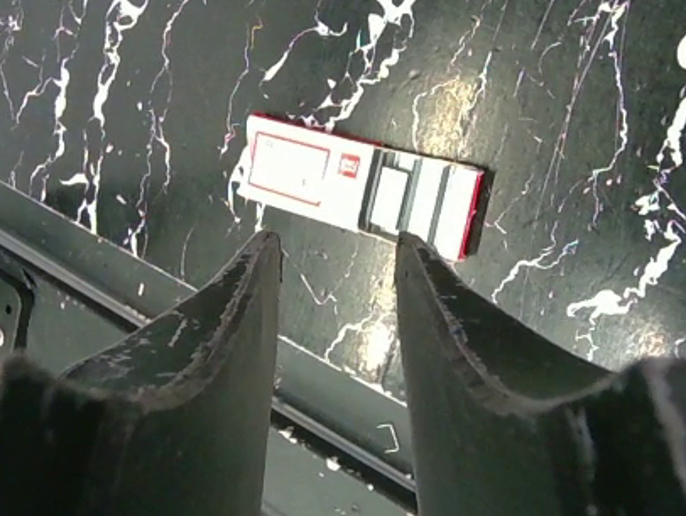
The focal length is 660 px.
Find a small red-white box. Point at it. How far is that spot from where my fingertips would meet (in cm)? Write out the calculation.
Where the fingertips would meet: at (340, 254), depth ~ 14.9 cm
Small red-white box: at (350, 185), depth ~ 29.0 cm
Ahead = object depth - fingertip depth = 29.0 - 14.9 = 14.1 cm
Right of the fingertips ~ 0.3 cm
Down from the fingertips ~ -1.2 cm
Total distance = sqrt(ahead**2 + right**2 + down**2) = sqrt(14.1**2 + 0.3**2 + (-1.2)**2) = 14.2 cm
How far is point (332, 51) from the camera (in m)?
0.306
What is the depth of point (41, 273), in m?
0.411
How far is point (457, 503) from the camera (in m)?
0.071
